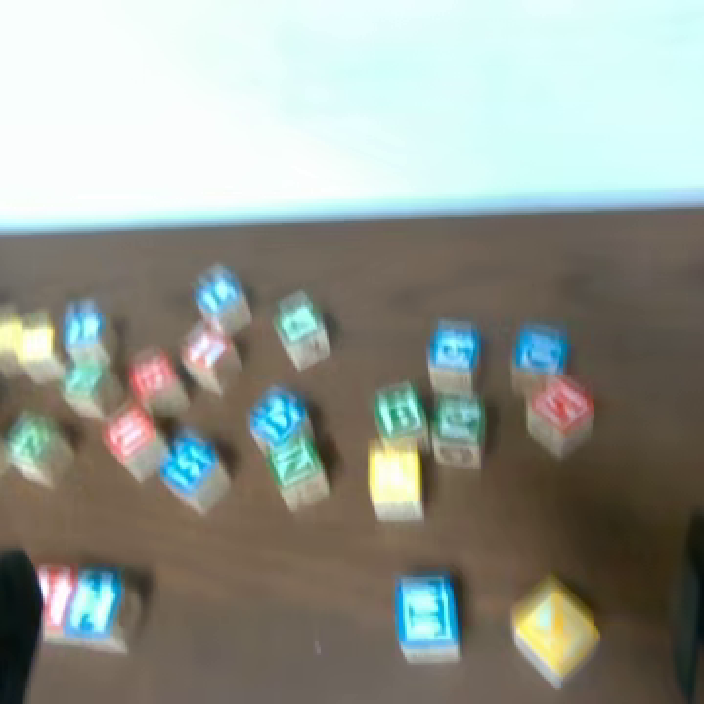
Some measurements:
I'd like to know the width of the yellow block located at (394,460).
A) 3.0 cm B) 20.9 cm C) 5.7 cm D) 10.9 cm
A)
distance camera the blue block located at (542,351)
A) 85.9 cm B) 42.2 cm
B)
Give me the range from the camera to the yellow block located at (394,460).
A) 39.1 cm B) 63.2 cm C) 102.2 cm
A)
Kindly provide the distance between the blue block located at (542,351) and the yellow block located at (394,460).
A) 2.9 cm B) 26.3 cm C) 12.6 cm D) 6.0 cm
C)
